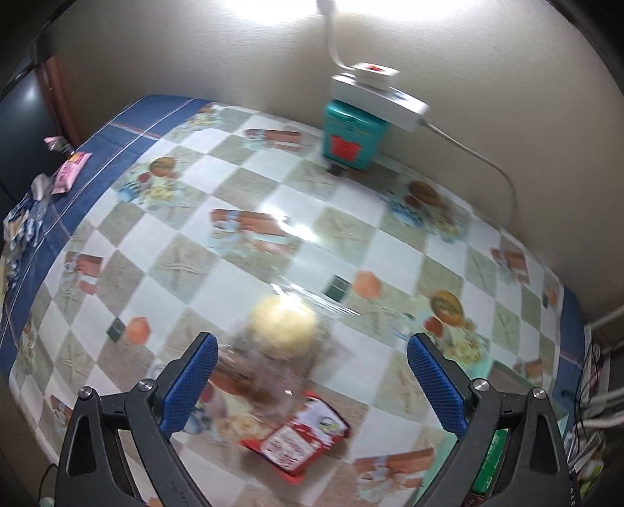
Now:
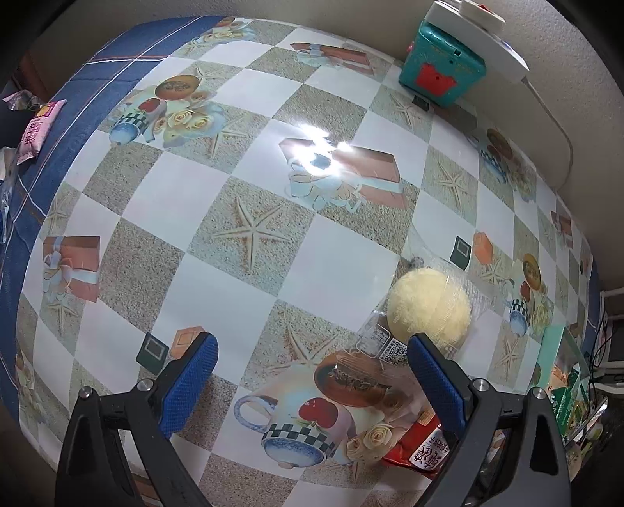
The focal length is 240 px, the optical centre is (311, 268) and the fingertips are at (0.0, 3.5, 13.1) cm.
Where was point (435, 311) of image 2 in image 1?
[270, 330]
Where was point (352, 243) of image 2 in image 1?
[239, 277]
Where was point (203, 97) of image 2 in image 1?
[175, 177]
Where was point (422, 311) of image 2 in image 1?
[262, 328]
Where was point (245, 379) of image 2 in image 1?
[161, 353]
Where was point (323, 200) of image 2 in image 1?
[226, 249]
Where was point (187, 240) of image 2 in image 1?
[147, 267]
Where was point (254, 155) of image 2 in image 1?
[194, 219]
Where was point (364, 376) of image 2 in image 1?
[236, 369]
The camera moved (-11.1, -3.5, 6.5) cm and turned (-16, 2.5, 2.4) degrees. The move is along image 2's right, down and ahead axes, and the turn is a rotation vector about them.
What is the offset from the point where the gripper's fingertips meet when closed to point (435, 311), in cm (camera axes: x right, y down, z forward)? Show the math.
Same point in image 1: (270, 330)
Lens distortion: too large to triangulate
Depth by eye: about 12.0 cm
Right of the camera: about 7.0 cm
Down from the camera: about 2.4 cm
Offset = (right, down, depth) - fingertips = (7.0, 2.4, 12.0) - (0.0, 3.5, 13.1) = (7.0, -1.1, -1.1) cm
Between the fingers? no
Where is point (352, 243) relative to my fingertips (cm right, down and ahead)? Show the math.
Same point in image 1: (239, 277)
Lens distortion: small
Without the rotation = (239, 277) rotated by (16, -2.5, -2.4) degrees = (224, 212)
Disparity in x = 224 - 352 = -128 px
Pixels from centre = 224 - 311 = -87 px
Depth = (focal length * move right - pixels from centre * move ahead) / disparity = (240 * (-11.1) - (-87) * 6.5) / (-128) = (-2664 - (-565.5)) / (-128) = -2098.5 / (-128) = 16.4 cm
Right of the camera = (x - centre x) * depth / focal length = (352 - 311) * 16.4 / 240 = 2.8 cm
Down from the camera = (y - centre y) * depth / focal length = (243 - 268) * 16.4 / 240 = -1.7 cm
Offset = (right, down, depth) - fingertips = (2.8, -1.7, 16.4) - (0.0, 3.5, 13.1) = (2.8, -5.2, 3.3) cm
Between the fingers? no
